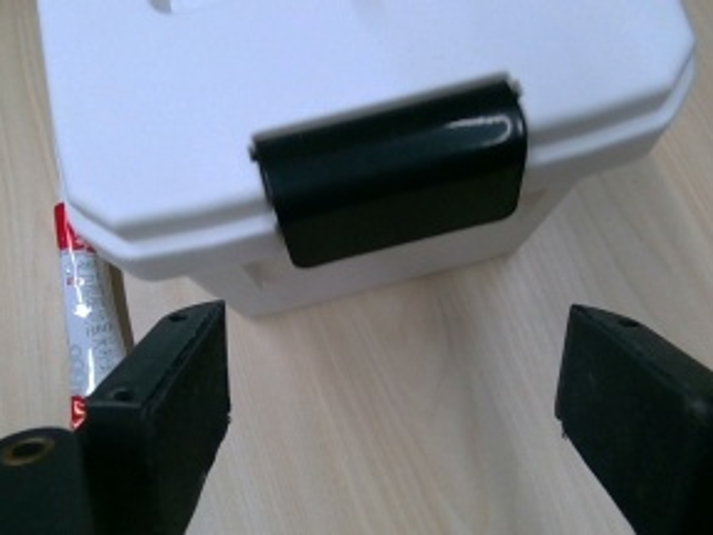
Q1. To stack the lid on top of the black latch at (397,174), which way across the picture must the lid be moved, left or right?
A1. right

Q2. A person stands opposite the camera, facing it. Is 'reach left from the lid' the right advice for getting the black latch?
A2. yes

